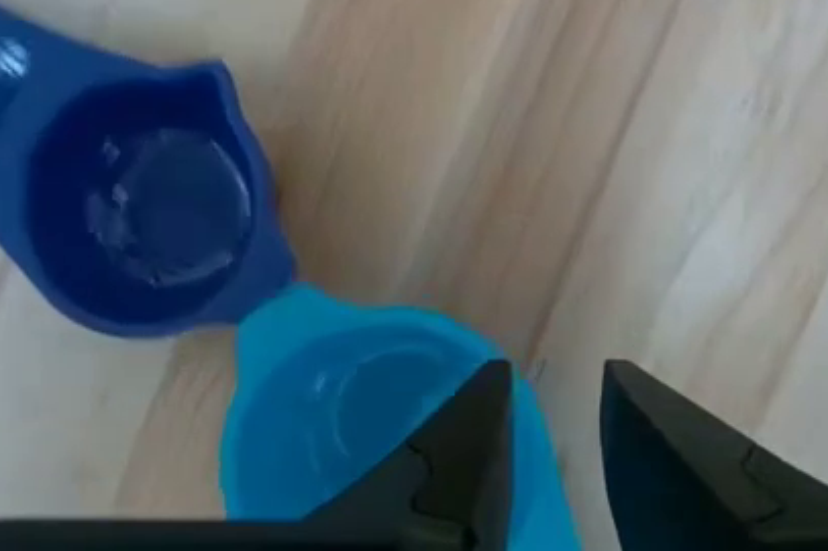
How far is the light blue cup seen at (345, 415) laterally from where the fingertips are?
Maybe 0.042 meters to the left.
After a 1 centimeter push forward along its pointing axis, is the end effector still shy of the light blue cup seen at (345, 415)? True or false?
True.
